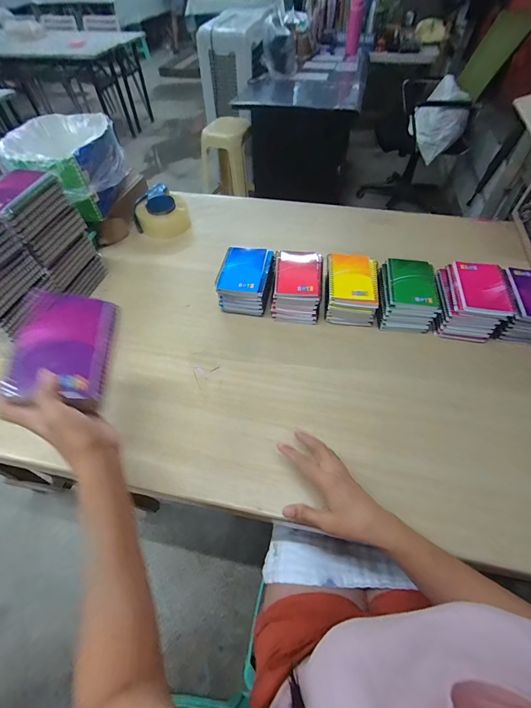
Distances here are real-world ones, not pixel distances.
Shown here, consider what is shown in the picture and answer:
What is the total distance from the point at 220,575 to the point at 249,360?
0.963 m

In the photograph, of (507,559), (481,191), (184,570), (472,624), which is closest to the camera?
(472,624)

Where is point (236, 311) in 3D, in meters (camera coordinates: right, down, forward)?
(-0.061, -0.090, 0.655)

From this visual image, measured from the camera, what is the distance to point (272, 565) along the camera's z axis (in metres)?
0.552

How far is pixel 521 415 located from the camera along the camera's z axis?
0.534 meters

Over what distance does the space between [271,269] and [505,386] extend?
49.5 cm

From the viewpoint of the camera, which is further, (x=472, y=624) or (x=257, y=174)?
(x=257, y=174)

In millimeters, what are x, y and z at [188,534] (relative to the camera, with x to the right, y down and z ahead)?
(-292, 684, 1181)

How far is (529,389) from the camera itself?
1.862ft

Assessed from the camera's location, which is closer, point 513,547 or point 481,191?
point 513,547

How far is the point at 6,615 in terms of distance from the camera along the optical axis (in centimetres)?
114.5

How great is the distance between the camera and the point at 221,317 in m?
0.658

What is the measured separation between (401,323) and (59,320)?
0.565 meters

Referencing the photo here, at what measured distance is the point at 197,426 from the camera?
514 millimetres

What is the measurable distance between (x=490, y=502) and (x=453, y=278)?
404 millimetres

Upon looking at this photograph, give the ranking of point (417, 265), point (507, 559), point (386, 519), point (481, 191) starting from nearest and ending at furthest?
point (386, 519)
point (507, 559)
point (417, 265)
point (481, 191)

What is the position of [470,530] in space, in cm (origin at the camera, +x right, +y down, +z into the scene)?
(28.0, 24.1, 42.6)

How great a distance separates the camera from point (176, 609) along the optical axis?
108.1cm

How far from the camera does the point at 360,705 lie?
182 millimetres

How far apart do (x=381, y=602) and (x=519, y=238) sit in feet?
2.872

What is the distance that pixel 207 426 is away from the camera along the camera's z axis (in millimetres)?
513

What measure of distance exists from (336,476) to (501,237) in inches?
33.08

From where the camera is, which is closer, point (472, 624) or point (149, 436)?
point (472, 624)
